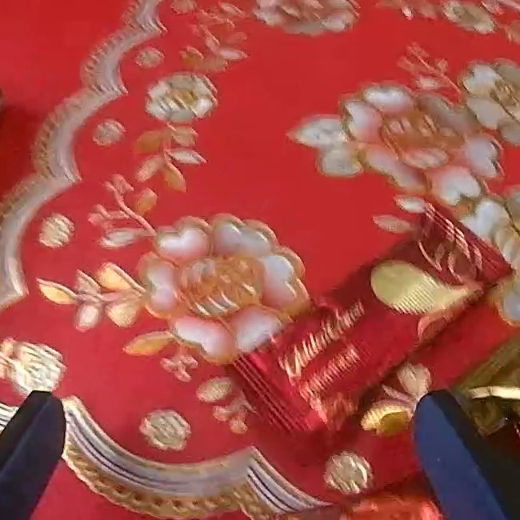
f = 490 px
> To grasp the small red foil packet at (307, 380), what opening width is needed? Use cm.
2.7 cm
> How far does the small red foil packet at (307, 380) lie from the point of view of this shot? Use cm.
12.1 cm
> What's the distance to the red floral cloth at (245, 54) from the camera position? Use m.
0.193 m
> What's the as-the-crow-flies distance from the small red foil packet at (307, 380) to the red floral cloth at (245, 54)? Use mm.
139 mm
